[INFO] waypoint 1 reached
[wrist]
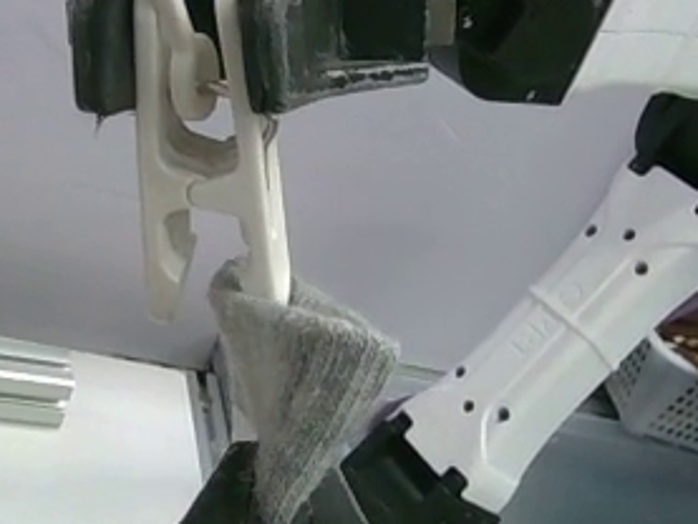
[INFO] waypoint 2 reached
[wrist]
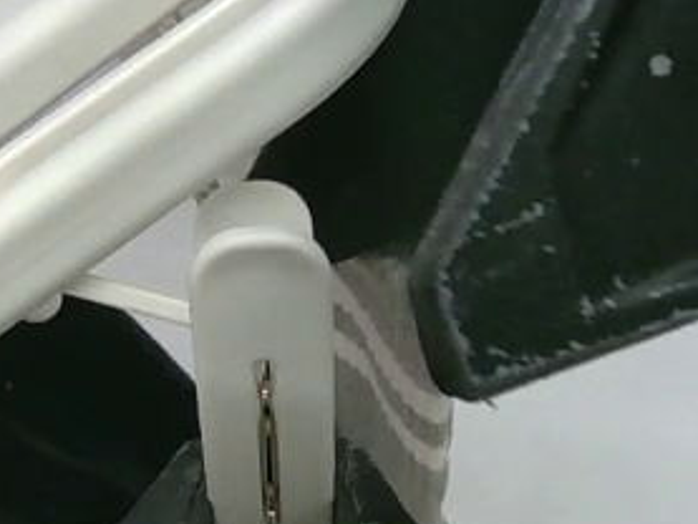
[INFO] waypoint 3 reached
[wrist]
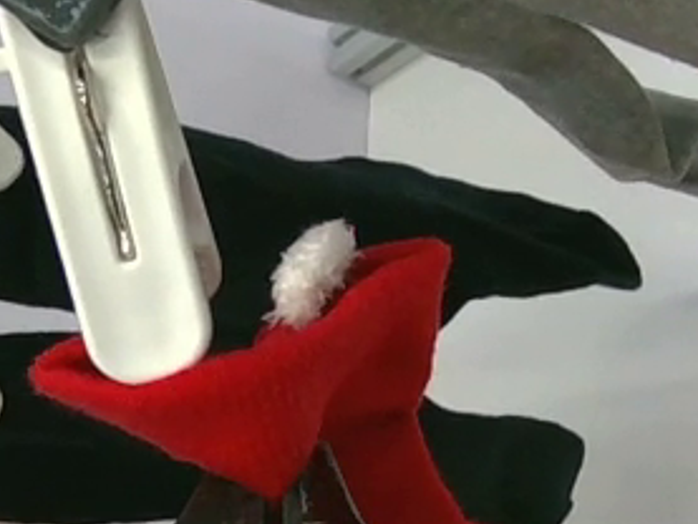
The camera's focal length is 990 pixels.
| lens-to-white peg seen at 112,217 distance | 10.3 cm |
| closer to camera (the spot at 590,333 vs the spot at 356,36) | the spot at 590,333 |
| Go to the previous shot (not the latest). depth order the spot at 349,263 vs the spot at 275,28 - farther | the spot at 349,263 |
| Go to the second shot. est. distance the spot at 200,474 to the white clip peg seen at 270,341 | 2.5 cm |
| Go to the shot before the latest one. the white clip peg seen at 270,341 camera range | 11.4 cm |
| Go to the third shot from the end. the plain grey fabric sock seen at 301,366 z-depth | 12.6 cm |
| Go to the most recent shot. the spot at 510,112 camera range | 61.6 cm |
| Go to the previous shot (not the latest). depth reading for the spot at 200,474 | 12.6 cm |
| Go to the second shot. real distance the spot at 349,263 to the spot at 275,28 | 4.4 cm |
